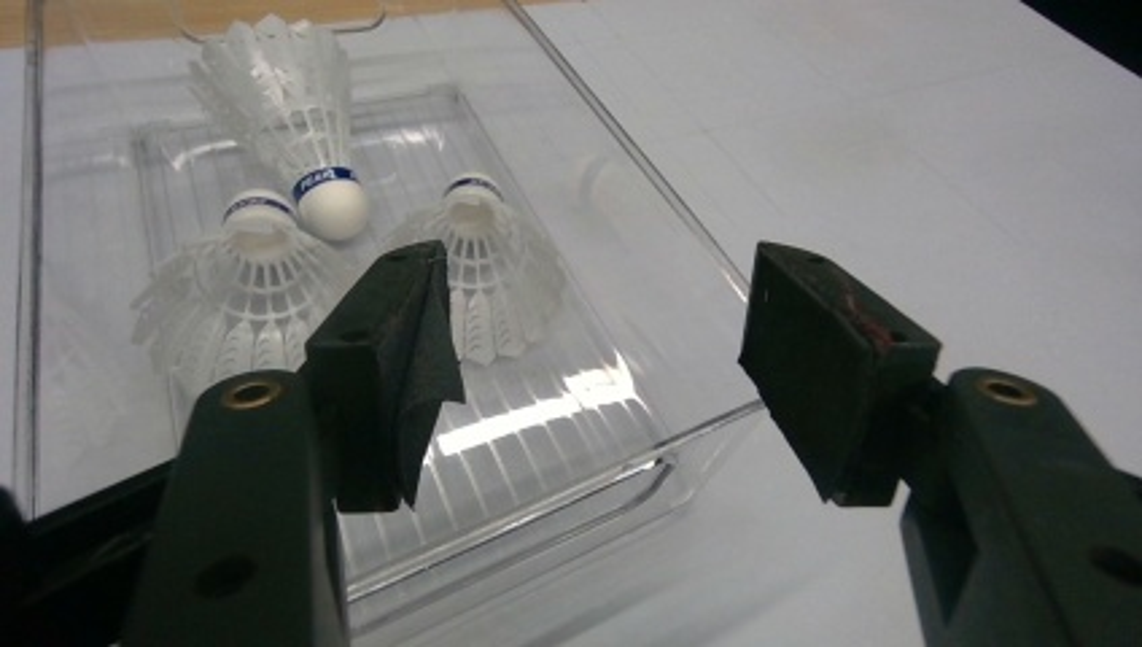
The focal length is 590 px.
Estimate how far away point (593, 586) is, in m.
0.179
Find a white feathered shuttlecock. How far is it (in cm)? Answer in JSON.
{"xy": [235, 303], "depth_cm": 21.4}
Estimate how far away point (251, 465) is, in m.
0.063
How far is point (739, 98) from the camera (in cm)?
35.9
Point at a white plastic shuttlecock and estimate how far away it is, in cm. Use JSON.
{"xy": [505, 276], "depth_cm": 23.6}
